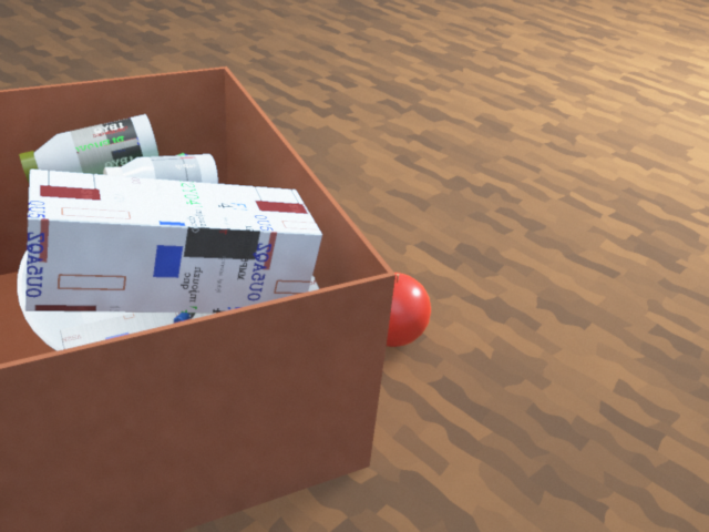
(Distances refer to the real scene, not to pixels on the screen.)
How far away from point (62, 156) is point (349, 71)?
0.79 metres

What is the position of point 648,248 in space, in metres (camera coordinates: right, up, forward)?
(0.393, 0.023, 0.999)

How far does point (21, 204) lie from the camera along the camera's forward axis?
812 millimetres

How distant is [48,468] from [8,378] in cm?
8.9

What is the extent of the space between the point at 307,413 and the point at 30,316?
0.25 m

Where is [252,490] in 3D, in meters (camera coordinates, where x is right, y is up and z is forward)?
(-0.085, -0.187, 0.621)

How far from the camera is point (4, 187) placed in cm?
79.3

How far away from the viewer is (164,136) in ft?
2.75

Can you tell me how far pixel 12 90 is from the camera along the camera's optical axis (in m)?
0.74

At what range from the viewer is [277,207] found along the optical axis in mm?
583

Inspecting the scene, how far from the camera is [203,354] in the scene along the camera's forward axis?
508 millimetres

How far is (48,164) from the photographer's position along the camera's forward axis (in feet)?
2.36

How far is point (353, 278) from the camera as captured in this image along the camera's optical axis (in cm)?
61.0

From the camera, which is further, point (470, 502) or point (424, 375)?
point (424, 375)

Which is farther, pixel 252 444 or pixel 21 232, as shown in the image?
pixel 21 232

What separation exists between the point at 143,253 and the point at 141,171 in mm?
172

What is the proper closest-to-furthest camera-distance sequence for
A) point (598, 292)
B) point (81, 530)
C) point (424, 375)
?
point (81, 530) < point (424, 375) < point (598, 292)
